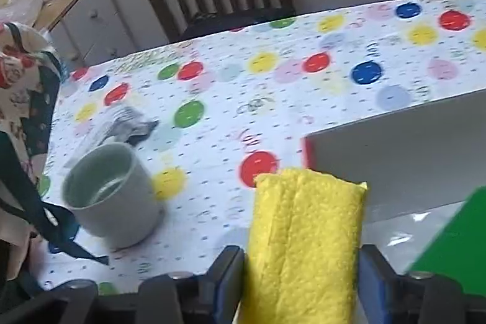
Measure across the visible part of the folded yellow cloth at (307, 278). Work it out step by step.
True span ≈ 2.9 cm
Endpoints: (246, 273), (355, 283)
Span in the image = √((355 - 246)² + (283 - 273)²) = 109 px
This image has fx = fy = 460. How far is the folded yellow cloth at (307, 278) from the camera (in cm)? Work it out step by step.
Depth = focal length · true span / span in the image = 460 · 2.9 / 109 = 12.2 cm
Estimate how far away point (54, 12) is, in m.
1.051
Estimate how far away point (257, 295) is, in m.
0.118
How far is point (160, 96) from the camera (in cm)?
61.7
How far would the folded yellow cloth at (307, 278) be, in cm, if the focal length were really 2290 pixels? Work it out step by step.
Depth = focal length · true span / span in the image = 2290 · 2.9 / 109 = 60.9 cm
